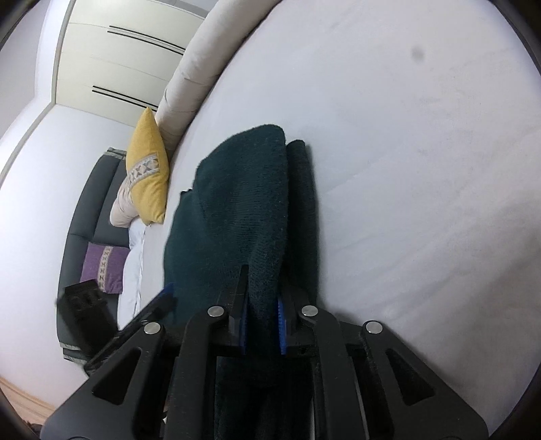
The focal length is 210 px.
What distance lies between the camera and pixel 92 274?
1125 mm

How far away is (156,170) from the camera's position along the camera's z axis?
0.64 m

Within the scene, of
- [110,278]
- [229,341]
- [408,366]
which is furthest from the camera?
[110,278]

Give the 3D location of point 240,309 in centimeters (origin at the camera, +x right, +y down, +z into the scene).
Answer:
(-0.9, 3.5, 7.9)

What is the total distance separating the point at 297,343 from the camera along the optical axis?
63 mm

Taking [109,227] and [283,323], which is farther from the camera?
[109,227]

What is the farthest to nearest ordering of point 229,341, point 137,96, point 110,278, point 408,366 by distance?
1. point 137,96
2. point 110,278
3. point 229,341
4. point 408,366

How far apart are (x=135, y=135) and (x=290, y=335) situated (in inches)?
30.52

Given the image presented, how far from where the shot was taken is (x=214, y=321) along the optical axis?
0.230 ft

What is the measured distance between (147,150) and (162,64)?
1717 mm

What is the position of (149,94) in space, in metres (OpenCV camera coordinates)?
(-1.231, -1.389, 1.733)

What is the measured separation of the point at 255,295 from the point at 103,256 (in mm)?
1678

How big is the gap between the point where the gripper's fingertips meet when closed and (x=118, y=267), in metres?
1.60

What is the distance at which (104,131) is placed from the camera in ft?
5.82

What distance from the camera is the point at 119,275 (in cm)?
125.4

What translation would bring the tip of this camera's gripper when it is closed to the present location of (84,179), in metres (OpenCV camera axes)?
(-1.824, -0.473, 1.407)

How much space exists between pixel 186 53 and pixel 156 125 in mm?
302

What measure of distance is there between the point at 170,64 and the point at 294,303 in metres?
2.35

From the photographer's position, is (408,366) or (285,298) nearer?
(408,366)

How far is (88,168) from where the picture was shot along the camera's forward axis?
1.59 metres

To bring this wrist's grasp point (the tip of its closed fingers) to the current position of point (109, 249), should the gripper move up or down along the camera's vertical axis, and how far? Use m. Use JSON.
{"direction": "down", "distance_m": 0.172}

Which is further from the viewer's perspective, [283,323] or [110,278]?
[110,278]

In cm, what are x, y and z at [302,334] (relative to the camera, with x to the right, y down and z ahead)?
(1.4, 4.0, 6.7)

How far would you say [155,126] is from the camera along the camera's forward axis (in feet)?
2.07

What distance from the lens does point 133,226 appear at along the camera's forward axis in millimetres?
1182

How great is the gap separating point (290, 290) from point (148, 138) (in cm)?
73.1

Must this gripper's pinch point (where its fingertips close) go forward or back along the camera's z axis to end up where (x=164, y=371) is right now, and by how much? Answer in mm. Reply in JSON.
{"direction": "back", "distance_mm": 77}
